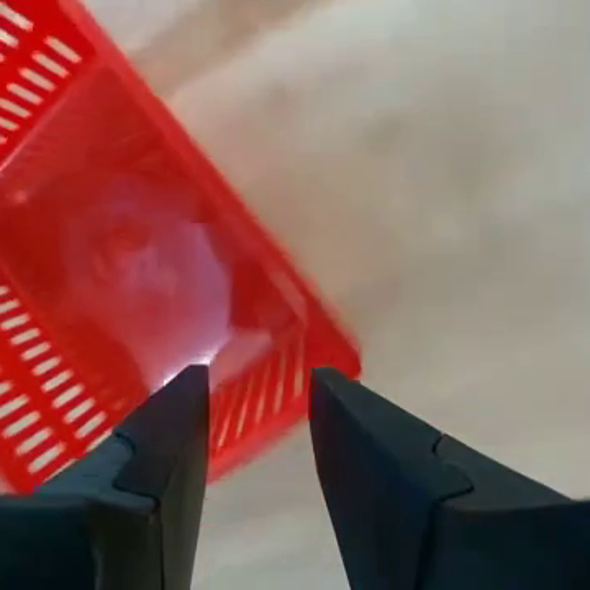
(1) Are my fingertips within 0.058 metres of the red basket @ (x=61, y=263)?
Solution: no
